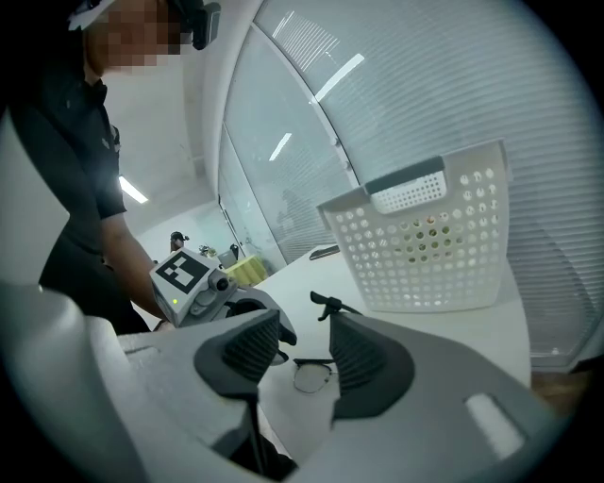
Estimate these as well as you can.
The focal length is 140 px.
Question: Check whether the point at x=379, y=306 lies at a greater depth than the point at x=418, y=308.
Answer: yes

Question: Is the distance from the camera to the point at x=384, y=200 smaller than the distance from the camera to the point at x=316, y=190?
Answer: yes

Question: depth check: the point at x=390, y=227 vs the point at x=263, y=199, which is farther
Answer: the point at x=263, y=199

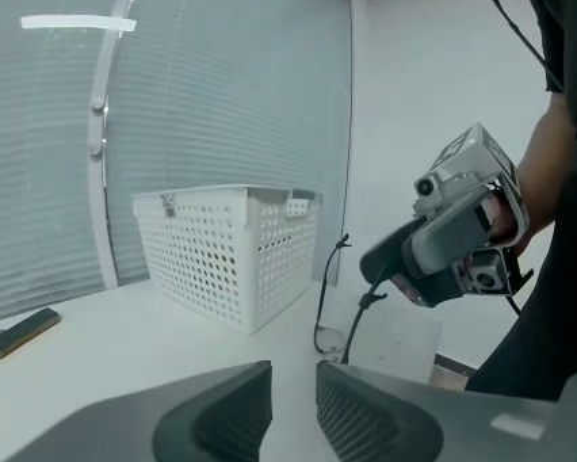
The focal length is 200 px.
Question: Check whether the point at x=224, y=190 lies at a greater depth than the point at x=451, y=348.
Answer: no

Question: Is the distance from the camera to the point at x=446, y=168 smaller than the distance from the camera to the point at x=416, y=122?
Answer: yes

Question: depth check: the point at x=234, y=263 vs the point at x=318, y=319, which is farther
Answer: the point at x=318, y=319

